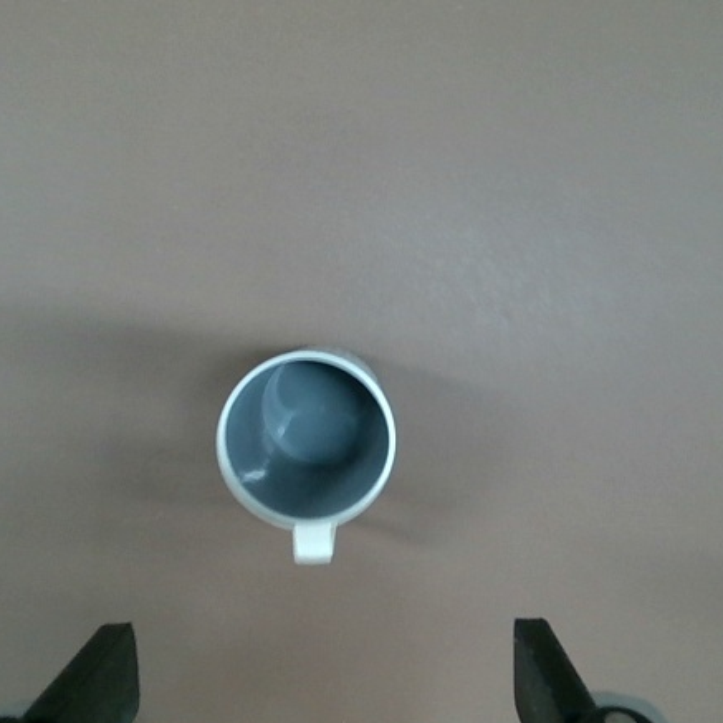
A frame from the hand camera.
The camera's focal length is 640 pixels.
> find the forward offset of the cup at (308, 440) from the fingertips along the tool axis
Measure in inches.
8.5in.
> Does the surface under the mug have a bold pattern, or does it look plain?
It looks plain, a greyish-brown surface with no bold pattern.
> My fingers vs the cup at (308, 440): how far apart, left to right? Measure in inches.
0.9in left.
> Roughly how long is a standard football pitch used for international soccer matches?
It's usually about 100 to 110 metres long.
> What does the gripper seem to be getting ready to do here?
It seems to be getting ready to reach for or pick up the mug, though it isn't touching it yet.
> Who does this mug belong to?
I can't tell from the photo who owns the mug.
